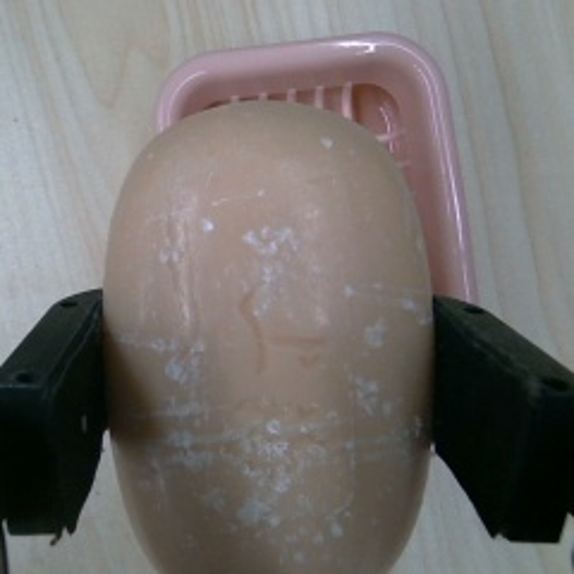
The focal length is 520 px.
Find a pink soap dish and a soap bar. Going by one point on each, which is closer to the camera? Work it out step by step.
Pink soap dish: pixel (367, 77), depth ≈ 15.3 cm
Soap bar: pixel (271, 338), depth ≈ 7.2 cm
Compare the depths: 7.2 < 15.3
Answer: soap bar
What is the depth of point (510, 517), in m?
0.07
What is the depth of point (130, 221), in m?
0.08
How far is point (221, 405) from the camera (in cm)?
7.3
